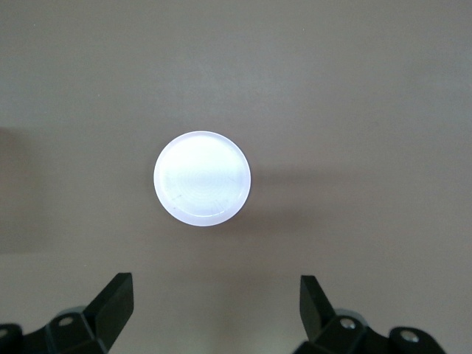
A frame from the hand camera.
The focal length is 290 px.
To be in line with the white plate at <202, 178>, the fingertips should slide 5.5 centimetres left.
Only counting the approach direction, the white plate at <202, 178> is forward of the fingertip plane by 40.1 centimetres.
